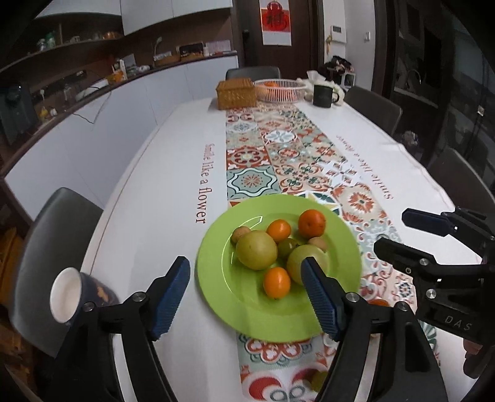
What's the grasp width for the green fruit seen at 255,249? Approximately 4.7 centimetres.
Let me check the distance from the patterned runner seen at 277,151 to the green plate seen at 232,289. Approximately 34.0 centimetres.
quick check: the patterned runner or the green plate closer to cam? The green plate.
